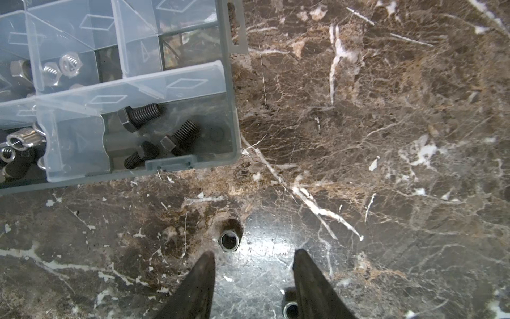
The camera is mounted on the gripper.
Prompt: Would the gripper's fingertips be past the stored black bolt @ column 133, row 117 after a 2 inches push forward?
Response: no

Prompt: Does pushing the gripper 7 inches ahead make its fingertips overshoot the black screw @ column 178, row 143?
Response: yes

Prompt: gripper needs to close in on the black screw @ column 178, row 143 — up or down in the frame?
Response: up

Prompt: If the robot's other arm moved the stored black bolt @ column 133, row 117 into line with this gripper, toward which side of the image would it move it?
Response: right

